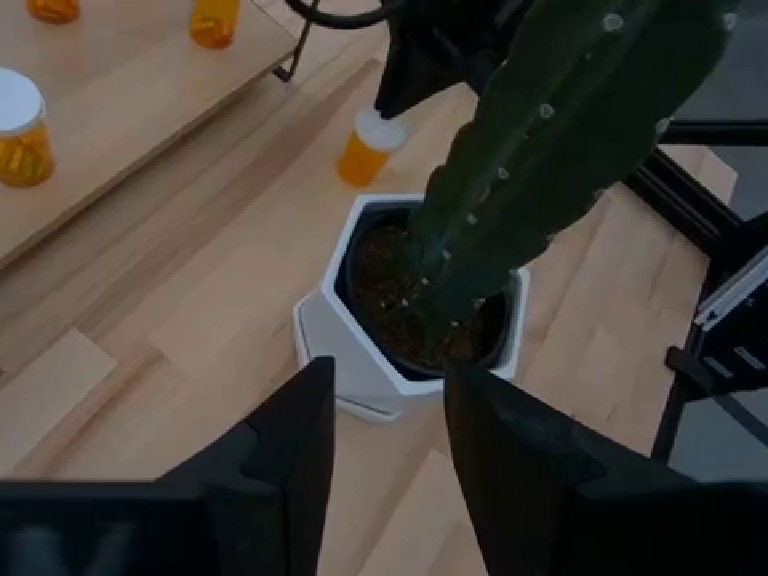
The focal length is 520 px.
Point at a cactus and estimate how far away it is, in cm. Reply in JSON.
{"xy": [610, 61], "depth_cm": 16.0}
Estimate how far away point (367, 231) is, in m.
0.328
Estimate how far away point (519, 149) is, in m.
0.195
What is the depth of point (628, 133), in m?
0.176
